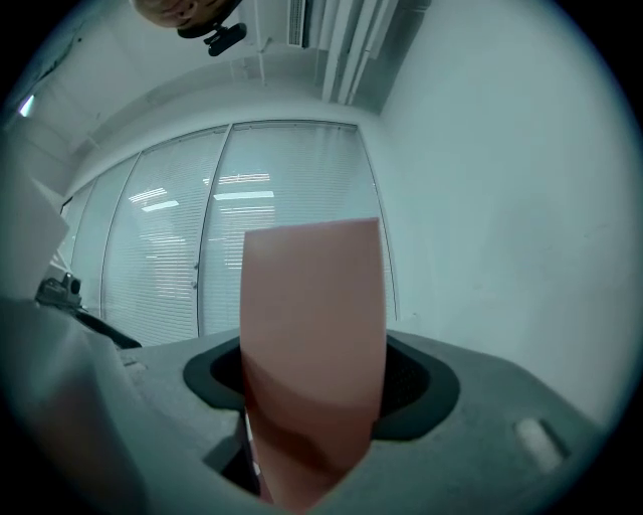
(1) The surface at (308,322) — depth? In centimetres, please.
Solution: 7.1 cm
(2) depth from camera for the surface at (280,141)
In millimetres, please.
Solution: 957 mm
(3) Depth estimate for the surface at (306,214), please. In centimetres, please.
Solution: 85.1 cm
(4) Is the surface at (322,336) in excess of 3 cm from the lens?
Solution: yep
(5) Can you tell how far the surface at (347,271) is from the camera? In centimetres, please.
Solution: 7.8 cm
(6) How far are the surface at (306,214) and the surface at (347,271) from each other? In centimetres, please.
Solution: 81.2 cm
